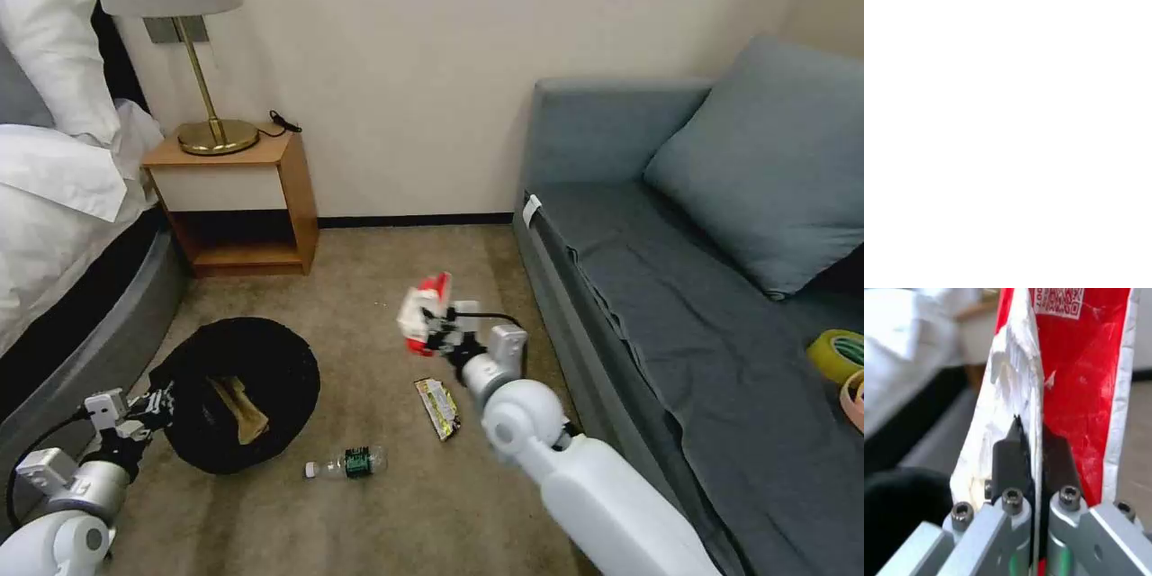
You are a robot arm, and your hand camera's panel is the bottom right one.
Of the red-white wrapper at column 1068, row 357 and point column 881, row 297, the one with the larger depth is point column 881, row 297.
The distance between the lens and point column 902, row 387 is 838 millimeters.
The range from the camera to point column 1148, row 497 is 680 millimeters.
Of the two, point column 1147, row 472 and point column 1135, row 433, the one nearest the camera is point column 1147, row 472.
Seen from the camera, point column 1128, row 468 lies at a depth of 771 millimeters.
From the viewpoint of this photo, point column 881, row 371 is 769 millimeters away.
